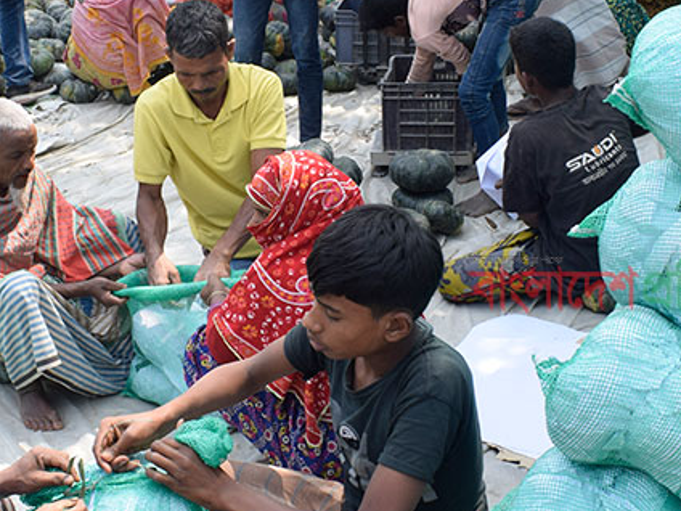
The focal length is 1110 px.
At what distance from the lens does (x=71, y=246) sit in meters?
3.87

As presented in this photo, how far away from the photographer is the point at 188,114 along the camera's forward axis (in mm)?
3822

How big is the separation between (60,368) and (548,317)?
73.7 inches

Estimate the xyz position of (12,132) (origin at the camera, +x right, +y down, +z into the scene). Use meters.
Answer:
(-1.08, -0.40, 3.61)

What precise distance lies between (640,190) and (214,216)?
2160 mm

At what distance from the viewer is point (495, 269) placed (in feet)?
14.6

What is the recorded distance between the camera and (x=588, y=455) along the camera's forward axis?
6.61 ft

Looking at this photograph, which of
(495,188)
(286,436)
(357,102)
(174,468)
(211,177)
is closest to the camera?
(174,468)

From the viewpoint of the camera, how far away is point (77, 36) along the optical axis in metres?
6.67

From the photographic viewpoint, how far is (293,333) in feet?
8.55

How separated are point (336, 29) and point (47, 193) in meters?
3.41

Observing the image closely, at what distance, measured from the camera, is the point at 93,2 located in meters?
6.59

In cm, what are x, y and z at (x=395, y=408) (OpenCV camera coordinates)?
(11, 31, 230)

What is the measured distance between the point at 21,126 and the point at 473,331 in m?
1.80

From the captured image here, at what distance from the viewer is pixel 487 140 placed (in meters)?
5.25

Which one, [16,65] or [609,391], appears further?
[16,65]

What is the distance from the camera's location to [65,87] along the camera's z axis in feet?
22.7

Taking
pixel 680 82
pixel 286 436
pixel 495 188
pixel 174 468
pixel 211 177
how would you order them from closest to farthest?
pixel 680 82, pixel 174 468, pixel 286 436, pixel 211 177, pixel 495 188

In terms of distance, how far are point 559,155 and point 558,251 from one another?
39cm

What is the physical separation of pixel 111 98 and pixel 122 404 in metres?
3.51

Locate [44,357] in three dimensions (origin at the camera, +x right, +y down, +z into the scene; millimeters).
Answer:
(-967, 332, 3600)

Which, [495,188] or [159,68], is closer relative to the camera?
[495,188]
